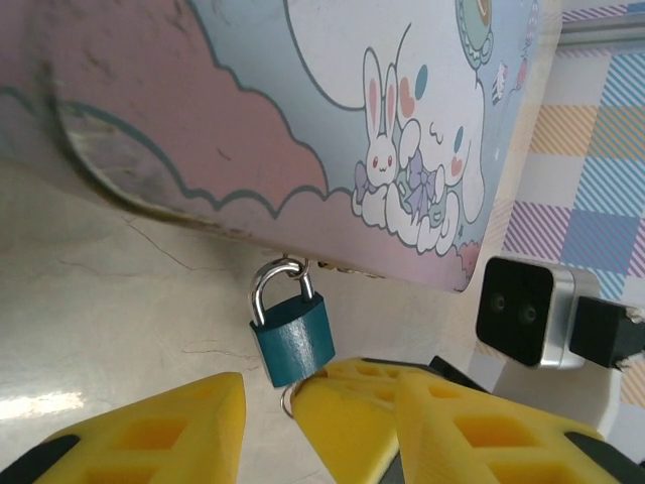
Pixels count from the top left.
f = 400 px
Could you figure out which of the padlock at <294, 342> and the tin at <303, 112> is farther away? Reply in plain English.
Of the pair the padlock at <294, 342> and the tin at <303, 112>, the one farther out is the padlock.
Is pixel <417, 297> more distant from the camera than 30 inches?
No.
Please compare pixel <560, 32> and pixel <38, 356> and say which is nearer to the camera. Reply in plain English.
Looking at pixel <560, 32> and pixel <38, 356>, the camera sits closer to pixel <38, 356>.
